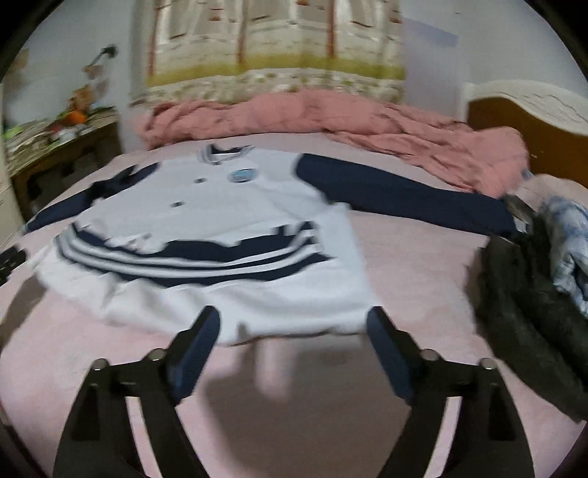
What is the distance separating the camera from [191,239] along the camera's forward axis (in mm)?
280

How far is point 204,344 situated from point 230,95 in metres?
1.338

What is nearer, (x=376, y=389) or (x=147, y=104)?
(x=376, y=389)

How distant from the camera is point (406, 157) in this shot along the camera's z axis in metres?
0.589

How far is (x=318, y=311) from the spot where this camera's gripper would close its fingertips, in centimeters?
5.1

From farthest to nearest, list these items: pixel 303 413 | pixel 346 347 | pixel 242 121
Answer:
pixel 242 121 → pixel 346 347 → pixel 303 413

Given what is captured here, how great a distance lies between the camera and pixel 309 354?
0.155m

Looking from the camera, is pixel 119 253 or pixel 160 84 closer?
pixel 119 253

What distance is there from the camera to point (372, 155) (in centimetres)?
61.1

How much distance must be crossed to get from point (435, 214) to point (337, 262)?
8.93 inches

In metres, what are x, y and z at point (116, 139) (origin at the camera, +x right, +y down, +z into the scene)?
(-1.298, -0.793, 1.135)

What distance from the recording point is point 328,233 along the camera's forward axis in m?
0.274

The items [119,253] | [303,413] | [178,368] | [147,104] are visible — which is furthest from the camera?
[147,104]

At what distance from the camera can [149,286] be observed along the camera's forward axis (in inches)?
7.80

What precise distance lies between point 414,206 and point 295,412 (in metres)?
0.342

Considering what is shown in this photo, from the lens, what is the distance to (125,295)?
0.607 ft

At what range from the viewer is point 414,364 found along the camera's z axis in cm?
6.3

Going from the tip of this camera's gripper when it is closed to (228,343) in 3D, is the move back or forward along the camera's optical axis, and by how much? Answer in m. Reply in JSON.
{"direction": "forward", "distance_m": 0.023}

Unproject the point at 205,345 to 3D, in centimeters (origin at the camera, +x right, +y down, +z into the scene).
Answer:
(-3.8, 4.2, 8.6)

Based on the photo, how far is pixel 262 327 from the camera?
0.161 m

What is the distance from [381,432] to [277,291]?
14.3 cm

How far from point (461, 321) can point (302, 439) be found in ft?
0.581

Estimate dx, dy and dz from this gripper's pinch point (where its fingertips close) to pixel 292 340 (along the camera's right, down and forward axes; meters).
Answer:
(-0.002, 0.035, 0.035)

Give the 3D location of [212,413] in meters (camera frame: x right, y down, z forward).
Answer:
(-0.053, 0.110, 0.113)

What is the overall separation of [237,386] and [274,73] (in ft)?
3.998

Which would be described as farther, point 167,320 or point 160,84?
point 160,84

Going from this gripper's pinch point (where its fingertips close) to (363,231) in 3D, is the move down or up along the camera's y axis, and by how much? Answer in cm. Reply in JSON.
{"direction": "up", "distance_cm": 5.9}
